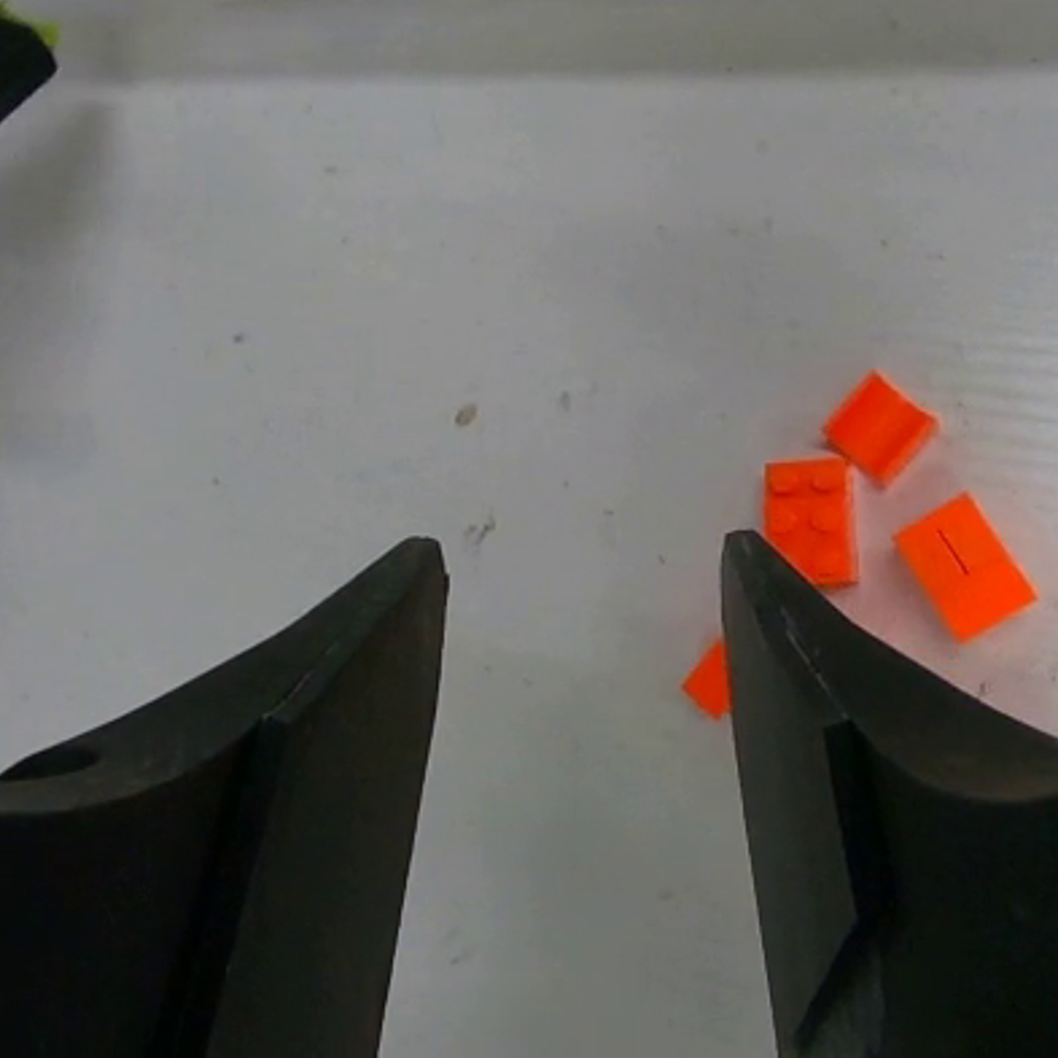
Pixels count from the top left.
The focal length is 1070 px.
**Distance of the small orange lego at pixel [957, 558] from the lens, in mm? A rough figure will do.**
188 mm or so.

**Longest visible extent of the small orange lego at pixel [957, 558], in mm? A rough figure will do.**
Looks like 22 mm.

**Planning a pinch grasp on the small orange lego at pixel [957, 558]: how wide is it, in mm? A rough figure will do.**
I'd estimate 15 mm.

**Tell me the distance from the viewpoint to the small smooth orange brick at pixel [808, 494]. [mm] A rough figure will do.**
The small smooth orange brick at pixel [808, 494] sits about 205 mm away.

